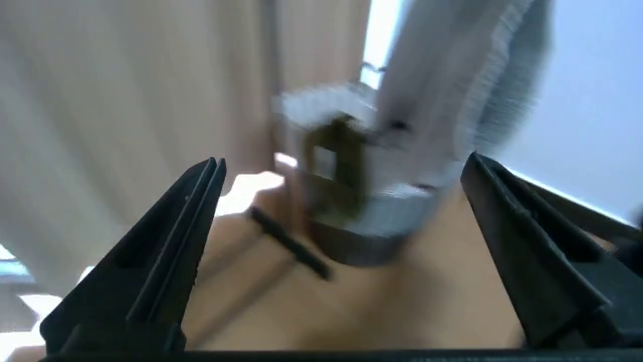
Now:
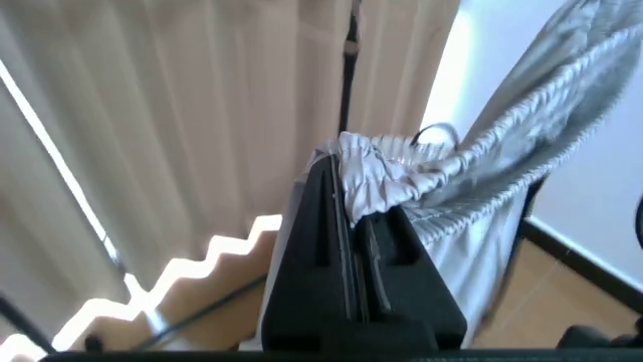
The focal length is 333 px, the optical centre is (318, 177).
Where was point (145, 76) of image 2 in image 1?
out of view
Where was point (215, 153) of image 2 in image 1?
[123, 126]
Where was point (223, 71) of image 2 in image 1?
[108, 15]
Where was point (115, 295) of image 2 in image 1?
[22, 321]
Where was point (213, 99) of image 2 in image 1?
[102, 53]
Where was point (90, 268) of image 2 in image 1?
out of view
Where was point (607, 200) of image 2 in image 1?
[554, 128]
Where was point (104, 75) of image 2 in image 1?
out of view
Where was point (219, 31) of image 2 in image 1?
out of view
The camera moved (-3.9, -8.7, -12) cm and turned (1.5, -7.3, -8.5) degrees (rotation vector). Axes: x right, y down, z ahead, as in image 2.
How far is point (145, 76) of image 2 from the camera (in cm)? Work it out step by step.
In image 1: out of view, so can't triangulate
Depth ~ 72.4 cm
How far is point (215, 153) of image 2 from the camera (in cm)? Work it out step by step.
In image 1: (123, 126)
Lens distortion: small
With the camera's turn undone = (123, 126) rotated by (-1.5, 7.3, 8.5) degrees = (185, 114)
Shift in y = 114 - 153 = -39 px
Pixels from centre = 114 - 177 = -63 px
Depth = (focal length * move down - pixels from centre * move ahead) / shift = (333 * (-8.7) - (-63) * (-12)) / (-39) = (-2897.1 - 756) / (-39) = -3653.1 / (-39) = 93.7 cm
